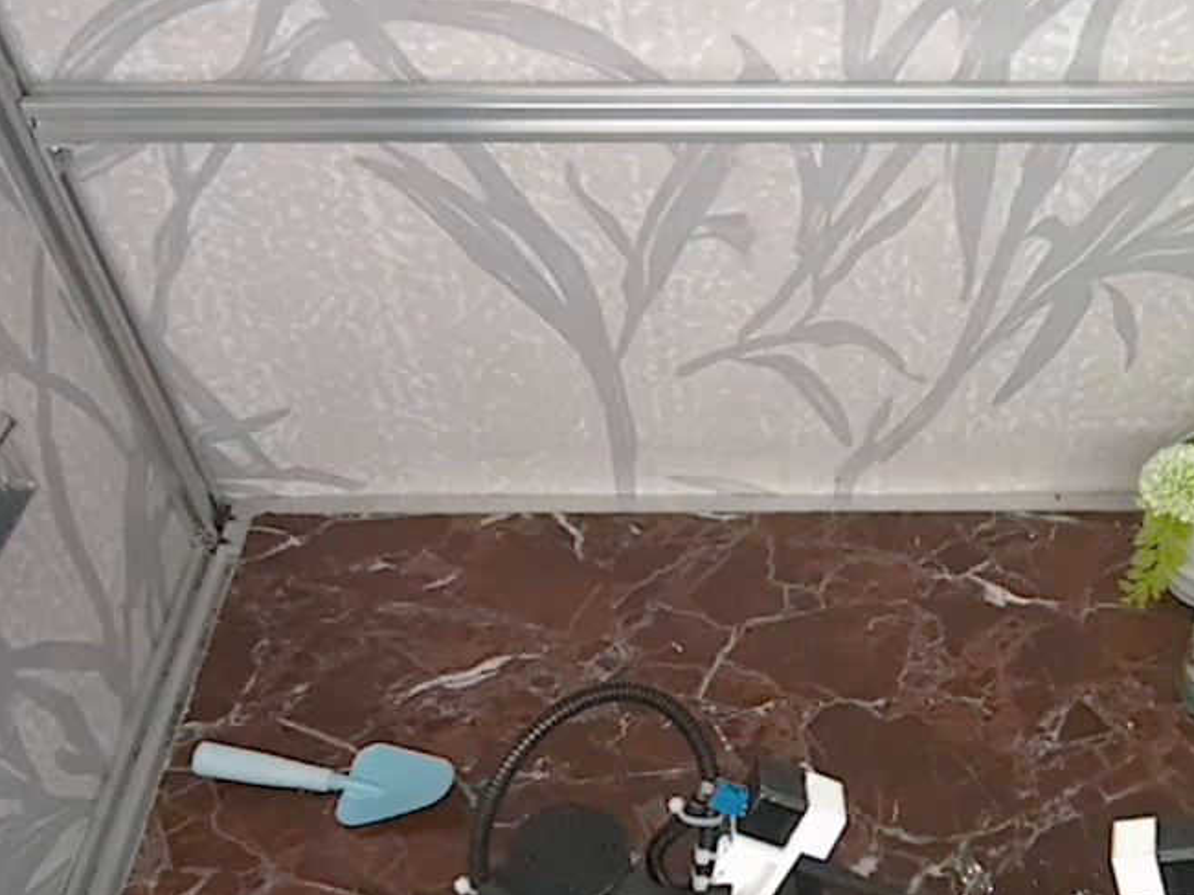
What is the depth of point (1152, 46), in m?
0.961
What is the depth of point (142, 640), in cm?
119.4
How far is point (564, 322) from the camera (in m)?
1.138
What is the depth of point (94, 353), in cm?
110.7
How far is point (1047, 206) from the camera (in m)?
1.060
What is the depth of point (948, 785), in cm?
105.2
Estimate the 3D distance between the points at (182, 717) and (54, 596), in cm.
13.4
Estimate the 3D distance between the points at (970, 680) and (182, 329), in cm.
72.0
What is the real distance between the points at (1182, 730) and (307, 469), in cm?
81.5
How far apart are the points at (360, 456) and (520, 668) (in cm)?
28.4
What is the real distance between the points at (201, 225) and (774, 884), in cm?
74.8
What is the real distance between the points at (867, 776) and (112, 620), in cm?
64.8
